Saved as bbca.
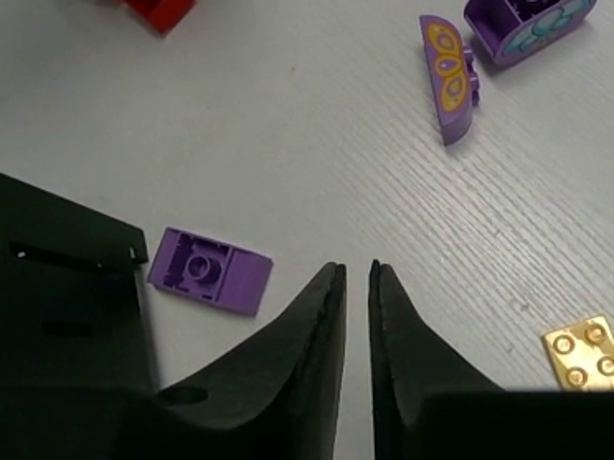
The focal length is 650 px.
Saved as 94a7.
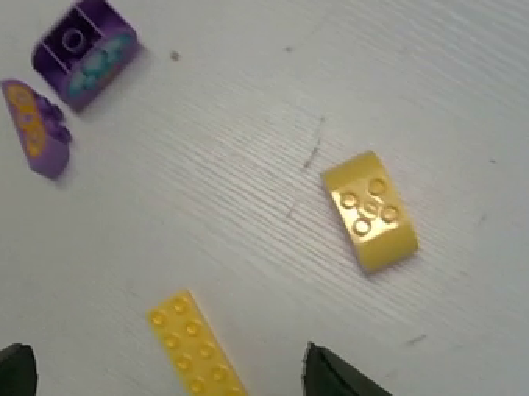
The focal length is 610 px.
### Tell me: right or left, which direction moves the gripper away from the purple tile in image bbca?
left

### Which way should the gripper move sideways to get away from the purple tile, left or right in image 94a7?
right

